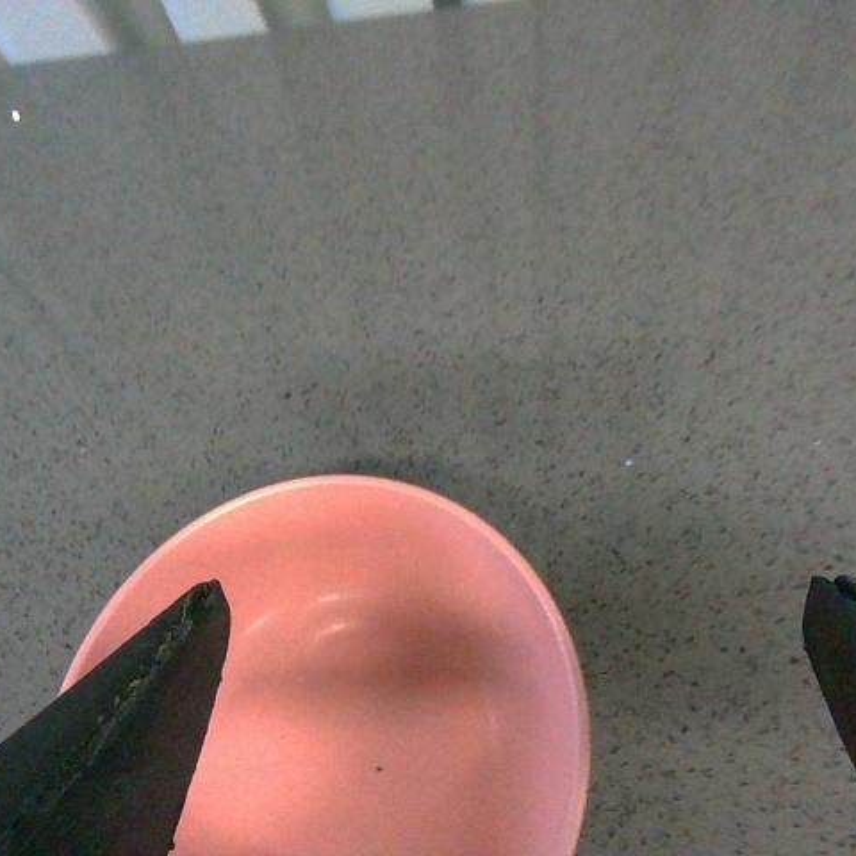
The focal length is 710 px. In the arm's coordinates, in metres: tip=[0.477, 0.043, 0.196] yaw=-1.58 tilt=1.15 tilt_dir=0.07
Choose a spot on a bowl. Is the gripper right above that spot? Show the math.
Bowl: pixel (330, 716)
Spot straight below the gripper: (538, 777)
Gap right in the image ≈ -0.067 m
Gap up in the image ≈ 0.020 m
Image right, in the arm's axes = (cos(yaw), sin(yaw)) = (cos(-1.58), sin(-1.58)) = (-0.009, -1.000)
Image up, in the arm's axes = (-sin(yaw), cos(yaw)) = (1.000, -0.009)
Move = gap right × image right + gap up × image up = -0.067 × (-0.009, -1.000) + 0.020 × (1.000, -0.009) = (0.021, 0.067) m
Target = tip + move = (0.477, 0.043) + (0.021, 0.067) = (0.498, 0.110) m
Length of the move = √(0.021² + 0.067²) = 0.070 m
Lined up (within 0.02 m)? 0.070 ≥ 0.02, so no
